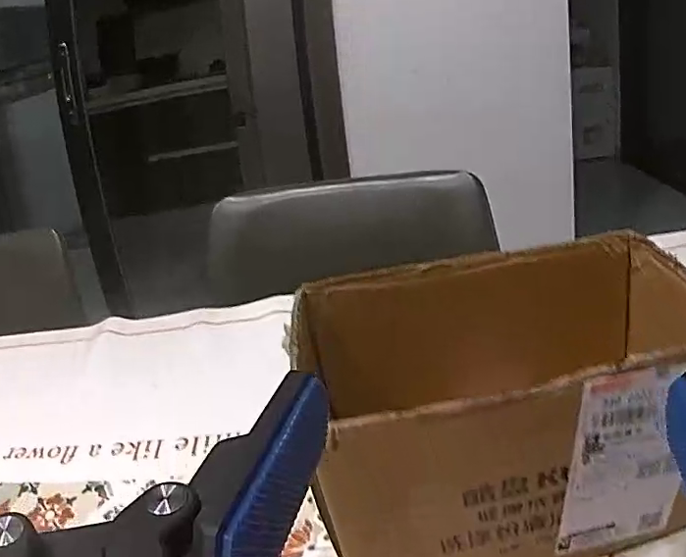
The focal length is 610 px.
[INFO] the surface at [377, 134] z distance from camera: 56.8 inches.
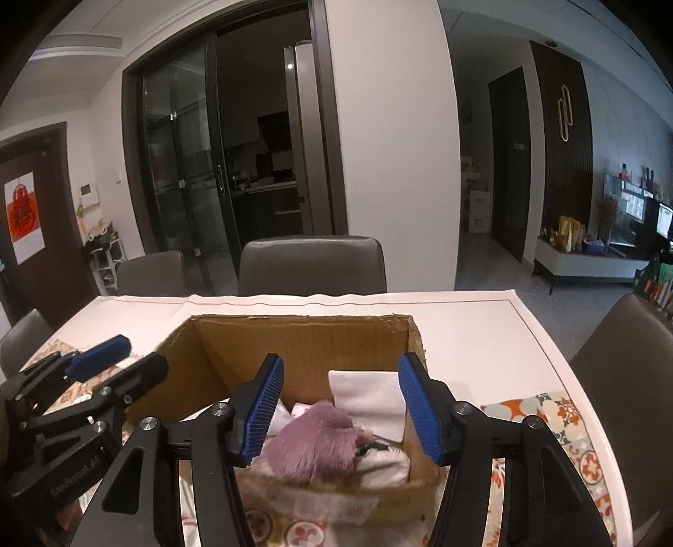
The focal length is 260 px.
[INFO] the surface at [251, 211] z distance from camera: 129.2 inches.
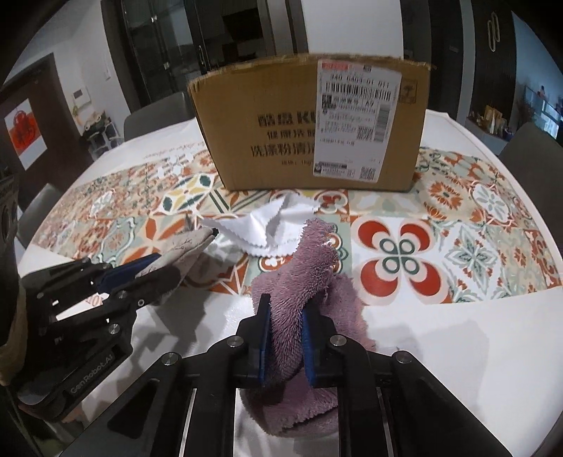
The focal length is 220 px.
[INFO] the surface at [339, 211] z distance from camera: 8.6 inches.
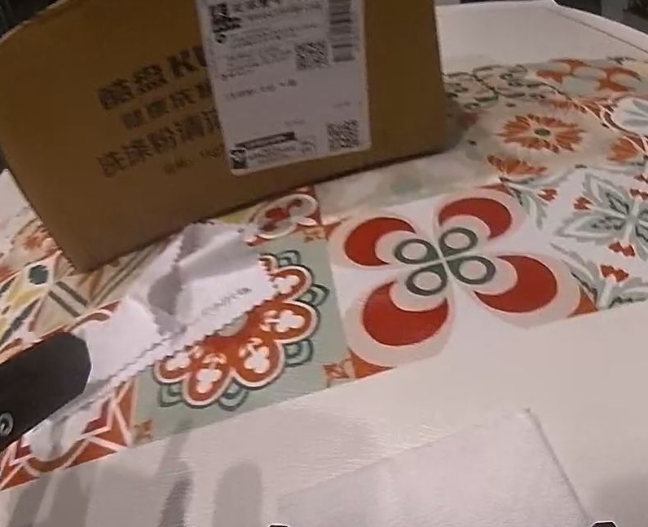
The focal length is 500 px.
[INFO] the surface at [469, 34] z distance from camera: 18.7 inches.
